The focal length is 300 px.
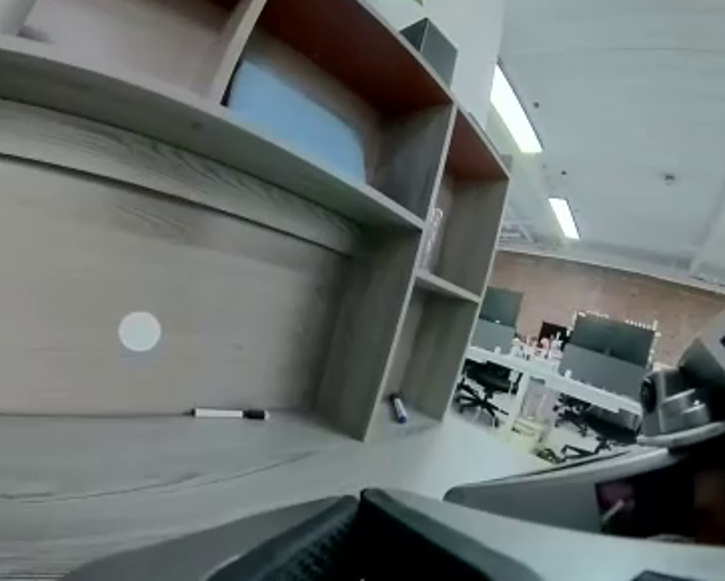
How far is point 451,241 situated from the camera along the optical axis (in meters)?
0.67

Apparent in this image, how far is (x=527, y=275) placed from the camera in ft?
15.65

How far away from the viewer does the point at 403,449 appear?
0.43 metres

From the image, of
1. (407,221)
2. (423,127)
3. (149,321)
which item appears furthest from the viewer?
(423,127)

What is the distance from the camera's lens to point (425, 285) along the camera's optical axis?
53.9 cm

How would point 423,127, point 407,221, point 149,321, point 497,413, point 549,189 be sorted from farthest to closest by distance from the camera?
point 549,189, point 497,413, point 423,127, point 407,221, point 149,321

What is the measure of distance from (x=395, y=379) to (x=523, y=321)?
4764 mm

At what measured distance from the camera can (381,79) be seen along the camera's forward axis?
1.377 feet

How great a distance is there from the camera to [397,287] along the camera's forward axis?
43.8cm

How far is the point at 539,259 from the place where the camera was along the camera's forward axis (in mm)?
4695

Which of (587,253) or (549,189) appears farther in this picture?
(587,253)

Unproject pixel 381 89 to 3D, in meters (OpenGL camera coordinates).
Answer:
(0.031, 0.316, -0.442)

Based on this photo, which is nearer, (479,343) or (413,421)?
(413,421)

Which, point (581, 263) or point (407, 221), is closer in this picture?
point (407, 221)

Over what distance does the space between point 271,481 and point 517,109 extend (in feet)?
7.87

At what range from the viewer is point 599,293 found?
4007 mm

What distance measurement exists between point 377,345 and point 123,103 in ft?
1.34

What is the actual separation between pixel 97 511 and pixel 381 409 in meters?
0.51

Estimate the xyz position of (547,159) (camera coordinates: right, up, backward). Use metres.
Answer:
(1.926, 1.429, -2.871)

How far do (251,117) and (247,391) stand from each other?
0.37 metres

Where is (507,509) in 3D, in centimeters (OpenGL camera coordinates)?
(6.2, -8.9, -9.8)

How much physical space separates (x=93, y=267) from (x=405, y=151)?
46.2 cm

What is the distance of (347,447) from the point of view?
1.290ft
